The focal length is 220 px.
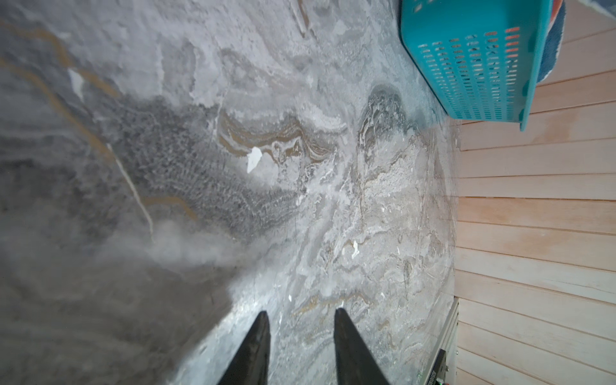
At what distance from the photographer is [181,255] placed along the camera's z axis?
0.085 meters

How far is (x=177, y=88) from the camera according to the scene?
81 millimetres

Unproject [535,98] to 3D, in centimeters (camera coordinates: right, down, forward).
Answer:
(54.0, -21.6, 49.8)

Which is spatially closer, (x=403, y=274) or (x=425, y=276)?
(x=403, y=274)

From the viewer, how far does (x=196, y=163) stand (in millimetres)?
87

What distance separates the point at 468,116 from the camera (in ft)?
1.266

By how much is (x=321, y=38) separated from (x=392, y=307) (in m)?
0.258

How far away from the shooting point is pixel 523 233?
534mm

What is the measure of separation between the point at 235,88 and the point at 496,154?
70.1 centimetres

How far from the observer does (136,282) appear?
0.245ft

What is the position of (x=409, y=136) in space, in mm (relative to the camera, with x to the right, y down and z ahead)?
(133, -71, 266)

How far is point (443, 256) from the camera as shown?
450mm

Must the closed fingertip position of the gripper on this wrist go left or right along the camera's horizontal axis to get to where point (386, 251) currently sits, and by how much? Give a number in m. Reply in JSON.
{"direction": "right", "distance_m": 0.090}

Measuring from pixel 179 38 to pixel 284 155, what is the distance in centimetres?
6.4

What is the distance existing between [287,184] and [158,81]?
70 millimetres

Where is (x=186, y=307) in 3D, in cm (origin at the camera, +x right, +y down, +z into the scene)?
(-4.6, 4.1, 8.7)

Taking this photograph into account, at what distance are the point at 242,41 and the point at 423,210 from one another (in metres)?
0.320

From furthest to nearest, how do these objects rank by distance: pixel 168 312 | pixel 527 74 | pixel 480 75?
pixel 480 75, pixel 527 74, pixel 168 312

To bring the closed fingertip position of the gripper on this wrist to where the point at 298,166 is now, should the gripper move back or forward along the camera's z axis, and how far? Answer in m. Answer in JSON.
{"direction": "forward", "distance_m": 0.035}

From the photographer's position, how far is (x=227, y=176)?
0.319 ft

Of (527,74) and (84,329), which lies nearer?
(84,329)

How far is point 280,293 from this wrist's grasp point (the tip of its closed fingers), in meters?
0.031

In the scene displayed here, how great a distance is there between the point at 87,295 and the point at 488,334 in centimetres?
86.0

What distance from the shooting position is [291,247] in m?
0.128

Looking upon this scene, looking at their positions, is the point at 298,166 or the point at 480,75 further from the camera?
the point at 480,75

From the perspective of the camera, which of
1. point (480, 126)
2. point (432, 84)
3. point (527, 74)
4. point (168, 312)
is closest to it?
point (168, 312)

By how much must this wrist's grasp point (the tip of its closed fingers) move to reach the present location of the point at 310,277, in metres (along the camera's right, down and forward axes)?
(0.006, -0.002, 0.047)
